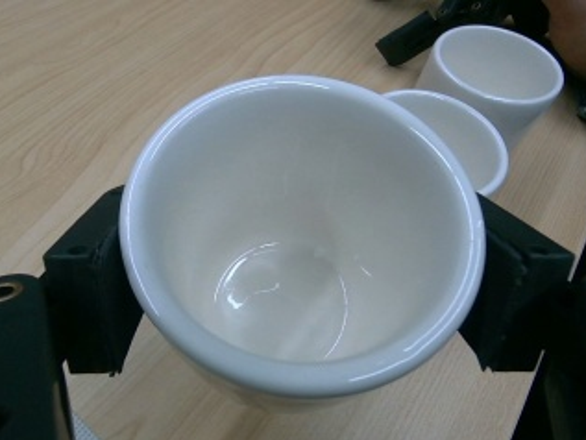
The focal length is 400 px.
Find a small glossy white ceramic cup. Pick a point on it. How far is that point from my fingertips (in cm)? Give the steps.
Where the fingertips would meet: at (280, 204), depth ≈ 10.8 cm
Small glossy white ceramic cup: at (304, 233), depth ≈ 12.1 cm
Forward = object depth - fingertip depth = 12.1 - 10.8 = 1.3 cm
Right of the fingertips ≈ 0.8 cm
Down from the fingertips ≈ 0.8 cm
Distance = sqrt(forward^2 + right^2 + down^2) = sqrt(1.3^2 + 0.8^2 + 0.8^2) = 1.7 cm
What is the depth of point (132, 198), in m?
0.081
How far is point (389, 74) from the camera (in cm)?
29.7
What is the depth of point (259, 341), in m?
0.109
